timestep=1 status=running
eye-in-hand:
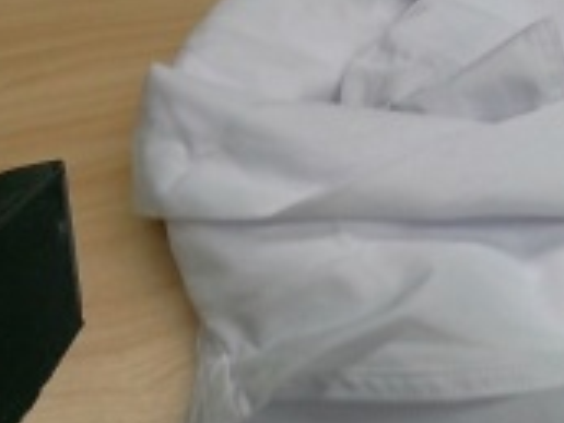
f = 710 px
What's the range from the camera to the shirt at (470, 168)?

217 millimetres

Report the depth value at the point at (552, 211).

219 millimetres

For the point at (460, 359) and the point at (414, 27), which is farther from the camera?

the point at (414, 27)

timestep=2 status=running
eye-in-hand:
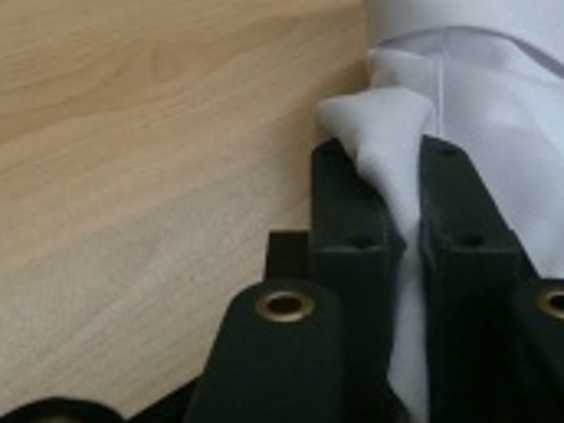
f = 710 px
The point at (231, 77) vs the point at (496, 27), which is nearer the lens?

the point at (496, 27)

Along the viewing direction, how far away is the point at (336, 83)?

264 millimetres

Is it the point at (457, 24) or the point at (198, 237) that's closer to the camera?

the point at (457, 24)

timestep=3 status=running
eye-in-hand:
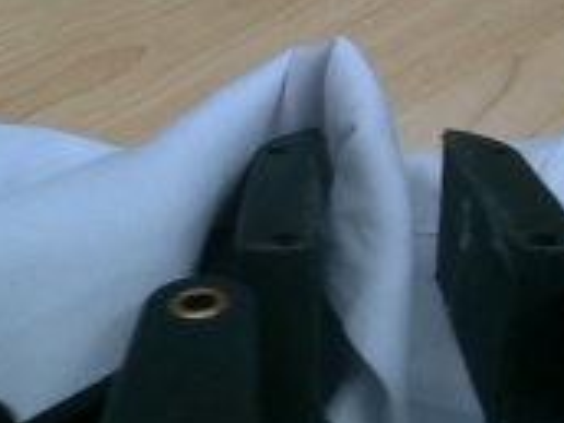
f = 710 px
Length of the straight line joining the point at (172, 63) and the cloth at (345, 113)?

89 millimetres

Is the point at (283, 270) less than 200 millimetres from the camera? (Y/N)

Y

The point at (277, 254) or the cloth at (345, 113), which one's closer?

the point at (277, 254)

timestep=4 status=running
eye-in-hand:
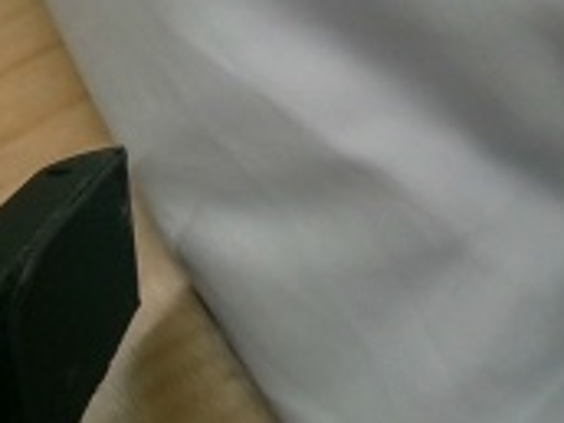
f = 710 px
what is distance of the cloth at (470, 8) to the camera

87 millimetres

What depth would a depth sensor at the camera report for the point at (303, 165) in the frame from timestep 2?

242 millimetres

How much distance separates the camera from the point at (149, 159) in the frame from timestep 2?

230 millimetres

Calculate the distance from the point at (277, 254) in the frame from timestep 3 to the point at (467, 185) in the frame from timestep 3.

31 millimetres

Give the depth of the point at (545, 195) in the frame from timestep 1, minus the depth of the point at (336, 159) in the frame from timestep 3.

110 millimetres

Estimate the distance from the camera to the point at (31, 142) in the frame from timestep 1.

291 millimetres

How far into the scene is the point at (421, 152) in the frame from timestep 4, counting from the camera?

92 millimetres

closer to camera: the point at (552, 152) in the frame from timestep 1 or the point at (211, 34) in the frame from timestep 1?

the point at (552, 152) in the frame from timestep 1

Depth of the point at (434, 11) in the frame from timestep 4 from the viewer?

88 millimetres

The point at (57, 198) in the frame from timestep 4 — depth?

80 millimetres

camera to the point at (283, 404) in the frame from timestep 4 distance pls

93 millimetres

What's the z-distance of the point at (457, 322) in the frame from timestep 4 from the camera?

89 millimetres

